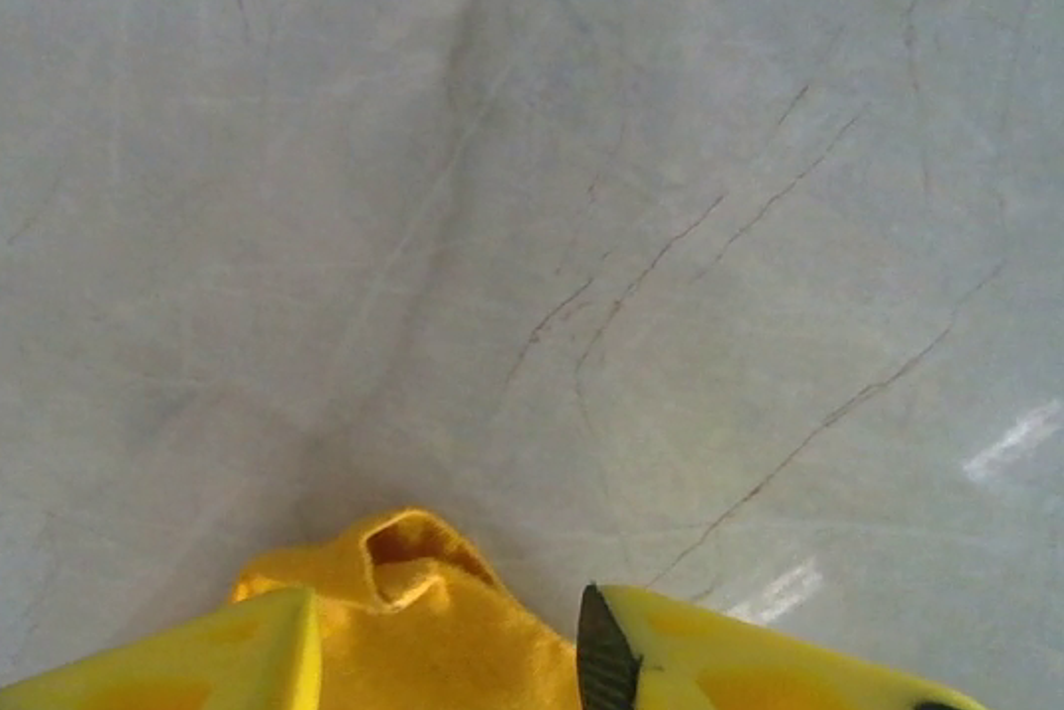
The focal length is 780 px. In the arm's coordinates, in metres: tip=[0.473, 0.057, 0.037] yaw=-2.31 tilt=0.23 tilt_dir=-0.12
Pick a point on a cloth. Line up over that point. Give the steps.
Cloth: pixel (448, 707)
Going straight down, the gripper lands at: (465, 545)
Gap right in the picture ≈ -0.003 m
Gap up in the picture ≈ -0.028 m
Picture right, in the arm's axes = (cos(yaw), sin(yaw)) = (cos(-2.31), sin(-2.31)) = (-0.674, -0.739)
Picture up, in the arm's axes = (-sin(yaw), cos(yaw)) = (0.739, -0.674)
Move = gap right × picture right + gap up × picture up = -0.003 × (-0.674, -0.739) + (-0.028) × (0.739, -0.674) = (-0.019, 0.021) m
Target = tip + move = (0.473, 0.057) + (-0.019, 0.021) = (0.454, 0.078) m
Distance to move = √((-0.019)² + 0.021²) = 0.028 m
Lined up before moving (within 0.02 m)? 0.028 ≥ 0.02, so no
